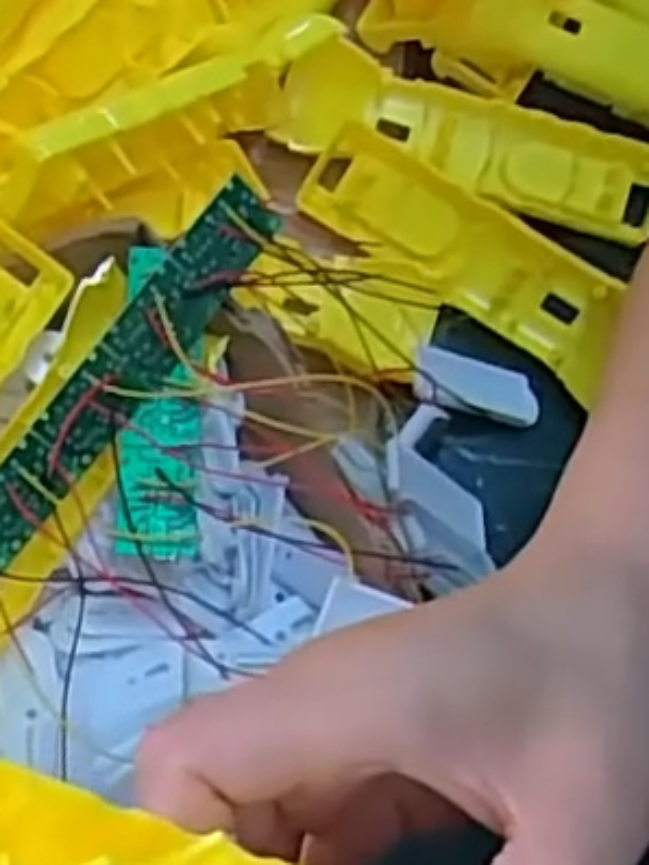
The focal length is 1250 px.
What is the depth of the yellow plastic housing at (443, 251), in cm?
50.5
